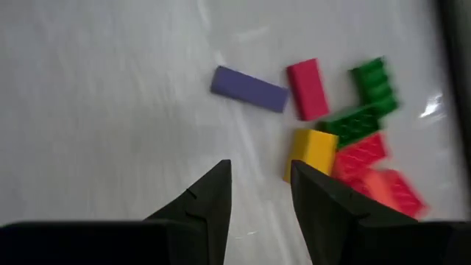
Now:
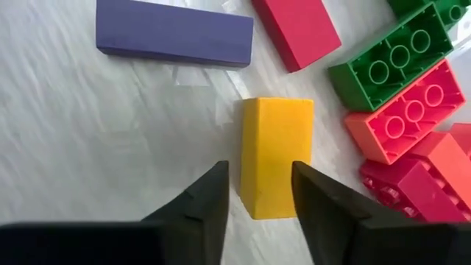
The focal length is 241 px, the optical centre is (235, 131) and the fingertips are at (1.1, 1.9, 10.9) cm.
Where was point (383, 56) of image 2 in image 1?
[348, 123]
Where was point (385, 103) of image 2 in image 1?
[346, 148]
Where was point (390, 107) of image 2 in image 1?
[349, 150]
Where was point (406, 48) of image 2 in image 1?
[360, 122]
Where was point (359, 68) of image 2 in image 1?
[335, 126]
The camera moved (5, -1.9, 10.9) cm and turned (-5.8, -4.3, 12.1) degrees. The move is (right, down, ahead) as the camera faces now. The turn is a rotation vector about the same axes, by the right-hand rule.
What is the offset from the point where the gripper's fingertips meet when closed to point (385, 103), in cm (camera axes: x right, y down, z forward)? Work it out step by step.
In image 1: (346, 148)
Lens distortion: small, but there's too little parallax to triangulate reliably
Estimated depth ≈ 13.3 cm
Right of the camera = (x - centre x) · depth / focal length = (385 - 235) · 13.3 / 241 = 8.3 cm
Down from the camera = (y - centre y) · depth / focal length = (103 - 131) · 13.3 / 241 = -1.5 cm
Offset = (right, down, depth) - fingertips = (8.3, -1.5, 13.3) - (1.1, 1.9, 10.9) = (7.2, -3.4, 2.4) cm
Between the fingers? no
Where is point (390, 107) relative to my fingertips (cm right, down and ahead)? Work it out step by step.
In image 1: (349, 150)
Lens distortion: small
With the camera's turn undone = (349, 150) rotated by (5.8, 4.3, -12.1) degrees = (371, 99)
Disparity in x = 371 - 390 = -19 px
Pixels from centre = 371 - 235 = 136 px
Depth = (focal length · move right - pixels from centre · move ahead) / disparity = (241 · 5 - 136 · 10.9) / (-19) = (1205 - 1482.4) / (-19) = -277.4 / (-19) = 14.6 cm
Right of the camera = (x - centre x) · depth / focal length = (390 - 235) · 14.6 / 241 = 9.4 cm
Down from the camera = (y - centre y) · depth / focal length = (107 - 131) · 14.6 / 241 = -1.5 cm
Offset = (right, down, depth) - fingertips = (9.4, -1.5, 14.6) - (1.1, 1.9, 10.9) = (8.3, -3.4, 3.7) cm
Between the fingers? no
